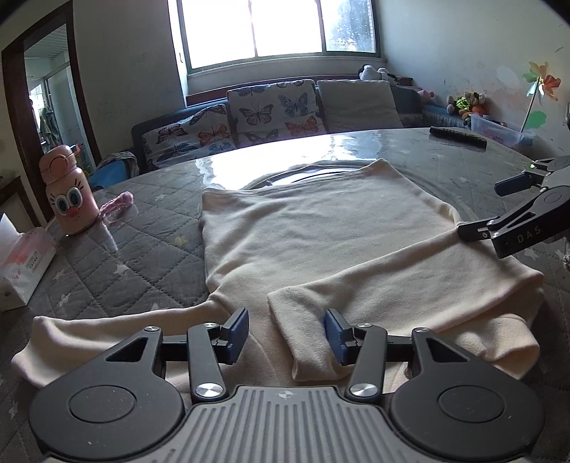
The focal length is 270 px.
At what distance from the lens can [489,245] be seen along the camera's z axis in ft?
0.65

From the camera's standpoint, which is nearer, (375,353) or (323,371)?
(375,353)

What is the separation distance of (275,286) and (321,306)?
51 millimetres

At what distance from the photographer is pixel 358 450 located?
0.133 ft

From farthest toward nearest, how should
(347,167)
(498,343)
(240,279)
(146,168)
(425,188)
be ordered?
1. (146,168)
2. (347,167)
3. (425,188)
4. (240,279)
5. (498,343)

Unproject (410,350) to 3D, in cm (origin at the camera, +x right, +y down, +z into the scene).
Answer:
(4.6, 3.7, 8.6)

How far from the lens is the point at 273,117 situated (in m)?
1.60

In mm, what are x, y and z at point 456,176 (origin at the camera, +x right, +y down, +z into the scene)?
(275, -119, 356)

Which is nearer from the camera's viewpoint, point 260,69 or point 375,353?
point 375,353

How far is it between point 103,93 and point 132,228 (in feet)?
6.31

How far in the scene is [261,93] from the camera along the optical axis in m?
1.53

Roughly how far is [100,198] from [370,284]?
0.56 metres

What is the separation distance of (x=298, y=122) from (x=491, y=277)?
170.5 centimetres

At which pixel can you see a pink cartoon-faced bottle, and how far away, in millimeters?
(67, 192), 306 millimeters

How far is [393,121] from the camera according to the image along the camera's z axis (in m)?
1.71

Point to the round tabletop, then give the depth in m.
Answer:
(142,242), 0.295 m

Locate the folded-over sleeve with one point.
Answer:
[356,295]

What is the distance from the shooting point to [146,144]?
4.925 feet

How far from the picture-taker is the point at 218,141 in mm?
1553

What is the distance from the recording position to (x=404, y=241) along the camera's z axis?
9.58 inches

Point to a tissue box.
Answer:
[21,263]
